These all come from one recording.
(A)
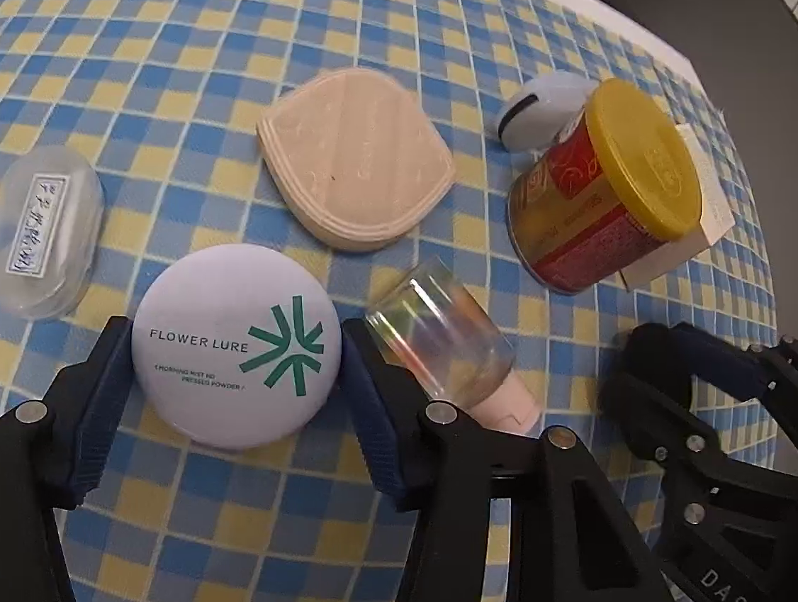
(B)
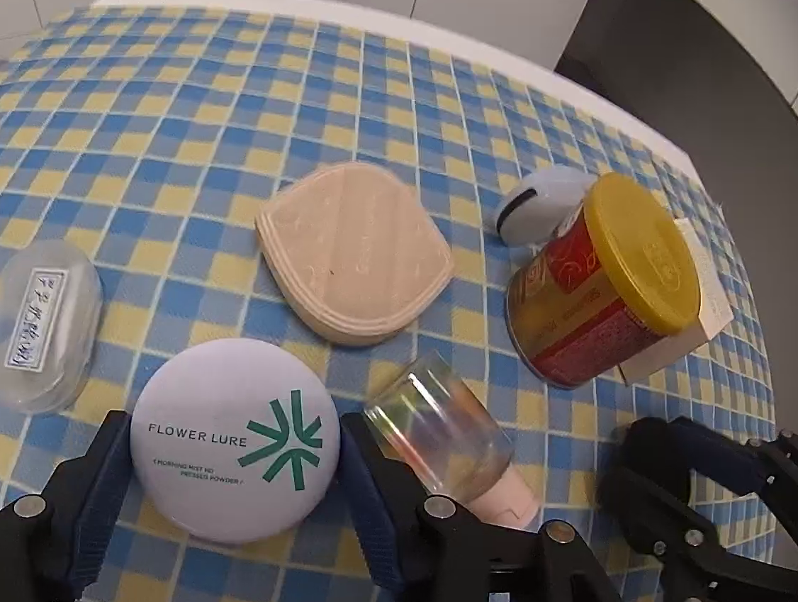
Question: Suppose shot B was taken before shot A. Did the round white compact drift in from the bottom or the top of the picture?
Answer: The bottom.

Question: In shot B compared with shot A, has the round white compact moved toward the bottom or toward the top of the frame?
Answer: Toward the bottom.

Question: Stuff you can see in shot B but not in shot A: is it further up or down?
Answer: Up.

